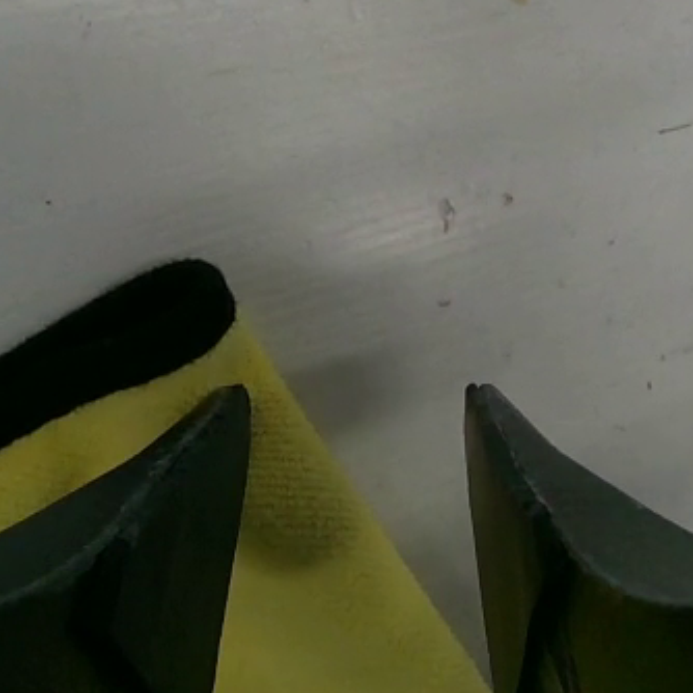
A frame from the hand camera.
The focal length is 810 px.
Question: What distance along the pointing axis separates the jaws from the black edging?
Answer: 1.2 centimeters

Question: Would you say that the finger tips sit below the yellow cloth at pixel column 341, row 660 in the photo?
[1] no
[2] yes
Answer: 1

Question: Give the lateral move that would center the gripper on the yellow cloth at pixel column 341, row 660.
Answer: 0.6 centimeters left

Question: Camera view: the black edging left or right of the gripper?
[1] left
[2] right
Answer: 1

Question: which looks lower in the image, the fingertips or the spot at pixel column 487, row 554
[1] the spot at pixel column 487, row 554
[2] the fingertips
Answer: 1

